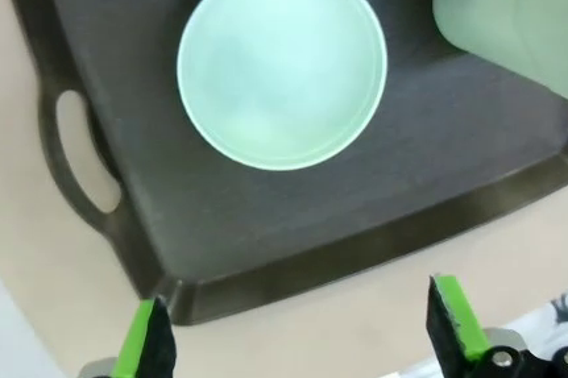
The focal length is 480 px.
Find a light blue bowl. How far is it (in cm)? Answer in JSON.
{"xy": [282, 52], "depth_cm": 29.7}
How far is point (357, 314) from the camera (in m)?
0.38
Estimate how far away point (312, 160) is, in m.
0.27
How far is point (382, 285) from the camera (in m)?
0.38
